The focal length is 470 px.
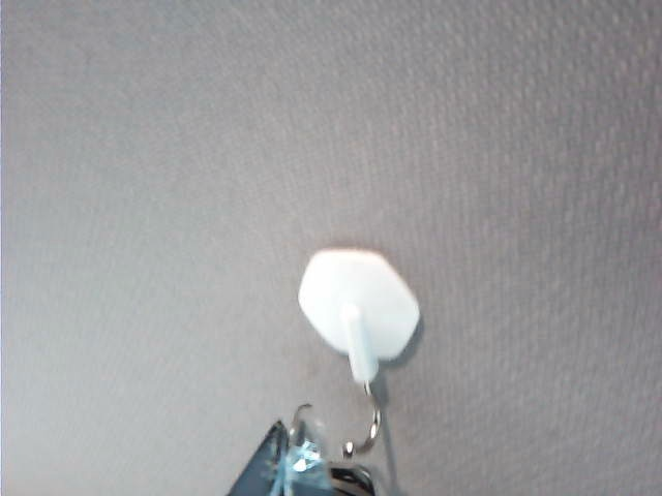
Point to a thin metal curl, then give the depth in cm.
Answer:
(373, 428), 13.5 cm

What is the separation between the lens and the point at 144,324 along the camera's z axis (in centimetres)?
16.2

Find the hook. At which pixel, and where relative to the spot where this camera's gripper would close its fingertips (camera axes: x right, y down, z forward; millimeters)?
[360,306], offset (15, -23, 18)

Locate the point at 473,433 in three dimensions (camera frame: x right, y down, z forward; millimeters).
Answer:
(35, 48, 122)

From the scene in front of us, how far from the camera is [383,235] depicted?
0.346ft

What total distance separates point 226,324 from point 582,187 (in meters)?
0.104

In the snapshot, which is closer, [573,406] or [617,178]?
[617,178]

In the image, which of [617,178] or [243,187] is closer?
[617,178]

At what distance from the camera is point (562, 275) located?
93 mm

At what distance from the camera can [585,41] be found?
73 millimetres

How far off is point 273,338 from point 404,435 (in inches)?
1.83

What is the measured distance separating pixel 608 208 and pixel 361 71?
0.168 feet

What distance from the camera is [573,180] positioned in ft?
0.274

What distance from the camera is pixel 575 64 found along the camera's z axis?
7.5 centimetres

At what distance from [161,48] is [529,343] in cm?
10.4

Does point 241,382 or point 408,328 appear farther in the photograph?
point 241,382

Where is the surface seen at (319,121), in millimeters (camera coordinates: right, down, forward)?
(-4, -26, 98)

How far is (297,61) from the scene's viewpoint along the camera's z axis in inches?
3.70

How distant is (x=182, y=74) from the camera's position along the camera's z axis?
4.22 inches
